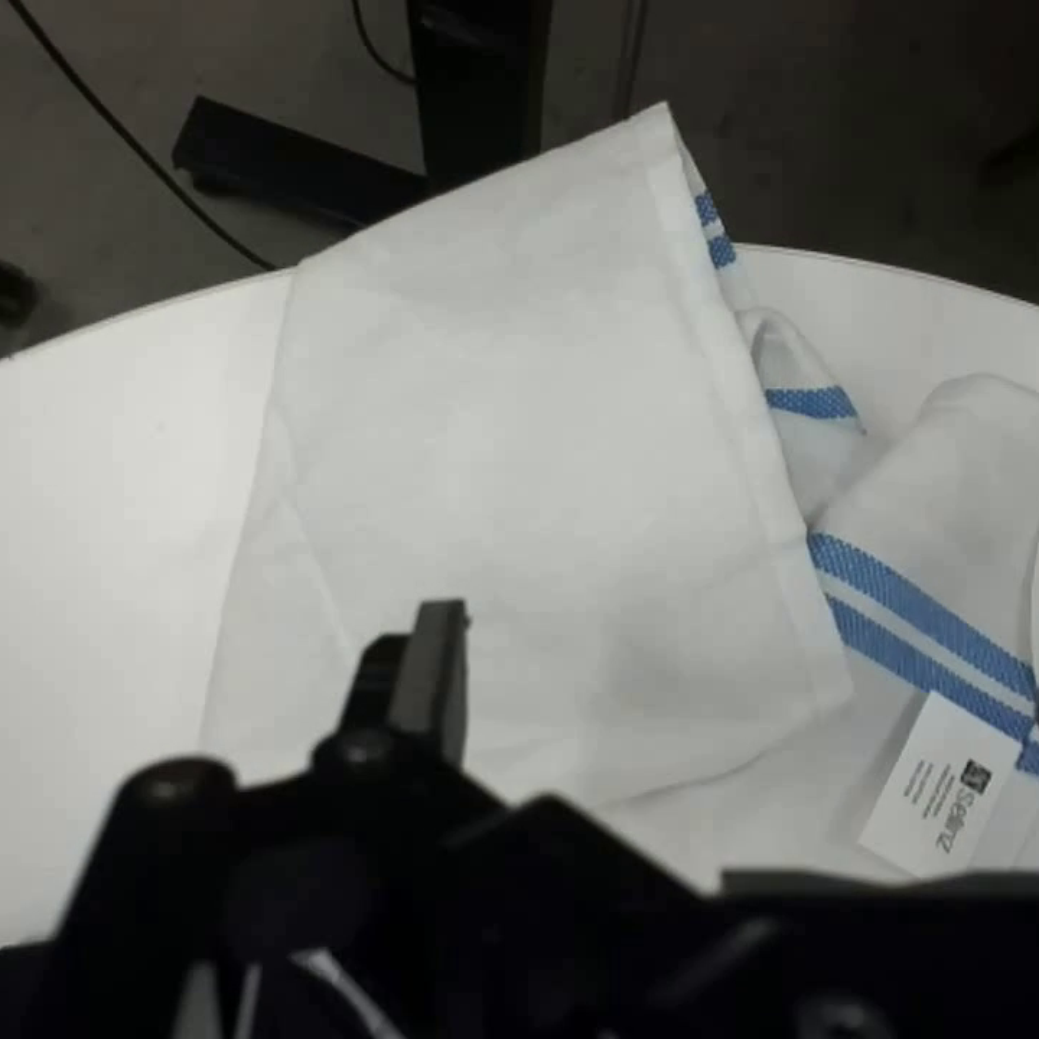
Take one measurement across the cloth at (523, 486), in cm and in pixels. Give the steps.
Real size ≈ 16.9 cm
Endpoints: (234, 565), (769, 419)
Size in the image = √((769 - 234)² + (565 - 419)²) = 555 px
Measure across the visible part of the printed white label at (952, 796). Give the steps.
Real size ≈ 3.2 cm
Endpoints: (894, 769), (989, 814)
Size in the image = √((989 - 894)² + (814 - 769)²) = 105 px
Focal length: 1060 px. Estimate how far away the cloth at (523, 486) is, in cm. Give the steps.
Distance from the camera = focal length × real size / size in the image = 1060 × 16.9 / 555 = 32.3 cm
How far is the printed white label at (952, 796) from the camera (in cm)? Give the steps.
Distance from the camera = focal length × real size / size in the image = 1060 × 3.2 / 105 = 32.3 cm
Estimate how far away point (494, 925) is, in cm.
9.1
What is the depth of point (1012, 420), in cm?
31.9
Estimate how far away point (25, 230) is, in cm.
116.4
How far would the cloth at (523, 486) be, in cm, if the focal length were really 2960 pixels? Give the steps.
Distance from the camera = focal length × real size / size in the image = 2960 × 16.9 / 555 = 90.1 cm
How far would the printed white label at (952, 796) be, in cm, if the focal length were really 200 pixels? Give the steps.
Distance from the camera = focal length × real size / size in the image = 200 × 3.2 / 105 = 6.1 cm
